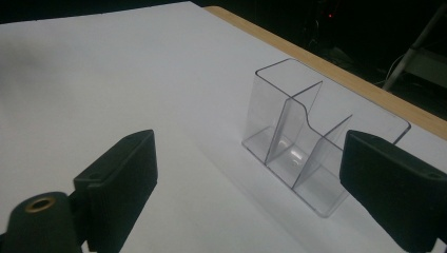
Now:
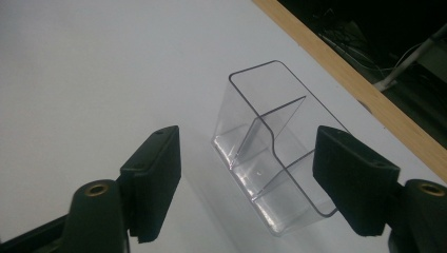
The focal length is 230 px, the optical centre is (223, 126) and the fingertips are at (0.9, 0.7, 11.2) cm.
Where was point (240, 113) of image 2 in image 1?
[266, 110]
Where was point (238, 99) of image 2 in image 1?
[268, 87]
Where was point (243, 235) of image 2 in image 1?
[291, 221]
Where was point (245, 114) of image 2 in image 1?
[274, 102]
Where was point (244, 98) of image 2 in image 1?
[272, 85]
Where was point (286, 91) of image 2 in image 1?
[305, 79]
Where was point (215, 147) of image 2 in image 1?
[247, 148]
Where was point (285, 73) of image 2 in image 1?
[300, 66]
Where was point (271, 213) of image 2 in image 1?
[313, 197]
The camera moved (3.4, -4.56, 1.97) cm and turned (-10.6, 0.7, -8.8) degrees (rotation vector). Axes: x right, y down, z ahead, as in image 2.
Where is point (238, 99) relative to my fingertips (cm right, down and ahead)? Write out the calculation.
In image 1: (268, 87)
Lens distortion: small
Without the rotation = (268, 87) rotated by (10.6, -0.7, 8.8) degrees = (276, 49)
Parallax in y = 49 - 99 = -50 px
Pixels from centre = 49 - 126 = -77 px
Depth = (focal length * move down - pixels from centre * move ahead) / parallax = (230 * (-4.56) - (-77) * 1.97) / (-50) = (-1048.8 - (-151.69)) / (-50) = -897.11 / (-50) = 17.9 cm
Right of the camera = (x - centre x) * depth / focal length = (238 - 223) * 17.9 / 230 = 1.2 cm
Down from the camera = (y - centre y) * depth / focal length = (99 - 126) * 17.9 / 230 = -2.1 cm
From the fingertips = (right, down, depth) - fingertips = (1.2, -2.1, 17.9) - (0.9, 0.7, 11.2) = (0.3, -2.8, 6.7) cm
Is that point where the fingertips would close? no
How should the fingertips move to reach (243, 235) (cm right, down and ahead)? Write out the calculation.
In image 1: (291, 221)
Lens distortion: small
Without the rotation = (291, 221) rotated by (10.6, -0.7, 8.8) degrees = (273, 182)
Parallax in y = 182 - 235 = -53 px
Pixels from centre = 182 - 126 = 56 px
Depth = (focal length * move down - pixels from centre * move ahead) / parallax = (230 * (-4.56) - 56 * 1.97) / (-53) = (-1048.8 - 110.32) / (-53) = -1159.12 / (-53) = 21.9 cm
Right of the camera = (x - centre x) * depth / focal length = (243 - 223) * 21.9 / 230 = 1.9 cm
Down from the camera = (y - centre y) * depth / focal length = (235 - 126) * 21.9 / 230 = 10.4 cm
From the fingertips = (right, down, depth) - fingertips = (1.9, 10.4, 21.9) - (0.9, 0.7, 11.2) = (1.0, 9.7, 10.7) cm
Is that point where the fingertips would close? no
